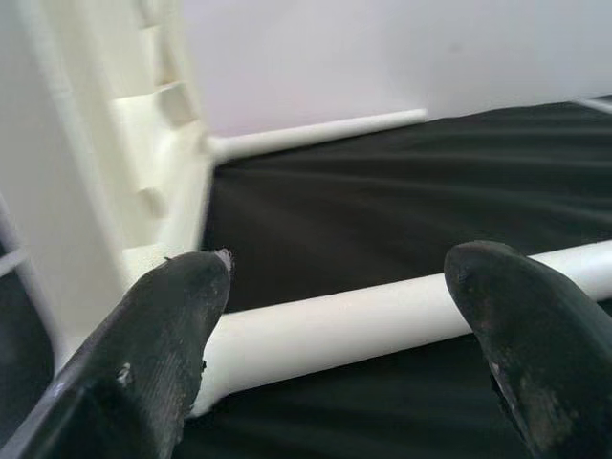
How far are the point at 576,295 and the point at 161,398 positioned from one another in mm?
72

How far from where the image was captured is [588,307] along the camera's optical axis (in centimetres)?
6.5

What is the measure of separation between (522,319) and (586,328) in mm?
11

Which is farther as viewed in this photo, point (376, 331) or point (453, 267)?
point (376, 331)

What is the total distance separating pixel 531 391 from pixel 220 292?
2.58 inches

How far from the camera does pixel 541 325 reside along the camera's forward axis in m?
0.07

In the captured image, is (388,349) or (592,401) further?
(388,349)

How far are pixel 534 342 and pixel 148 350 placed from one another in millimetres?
65

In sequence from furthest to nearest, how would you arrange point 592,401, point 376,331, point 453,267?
point 376,331 > point 453,267 > point 592,401

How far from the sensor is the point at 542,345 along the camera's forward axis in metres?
0.07

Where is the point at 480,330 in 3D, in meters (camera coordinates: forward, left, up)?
(0.085, -0.038, -0.023)

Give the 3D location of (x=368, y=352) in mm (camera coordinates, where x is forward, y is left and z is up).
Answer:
(198, -32, -65)

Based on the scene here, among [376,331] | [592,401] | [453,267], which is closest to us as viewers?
[592,401]

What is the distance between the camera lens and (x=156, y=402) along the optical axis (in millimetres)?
62

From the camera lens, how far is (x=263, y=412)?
0.19 metres

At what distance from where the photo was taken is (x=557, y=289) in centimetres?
6.8

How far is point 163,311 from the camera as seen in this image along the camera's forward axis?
0.224ft

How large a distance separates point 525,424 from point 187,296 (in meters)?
0.07

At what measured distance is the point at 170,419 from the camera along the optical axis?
64mm

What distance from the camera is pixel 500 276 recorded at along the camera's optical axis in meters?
0.08

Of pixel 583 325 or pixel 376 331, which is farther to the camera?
pixel 376 331

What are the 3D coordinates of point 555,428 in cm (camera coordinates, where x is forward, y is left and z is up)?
(6.4, -4.1, -3.4)
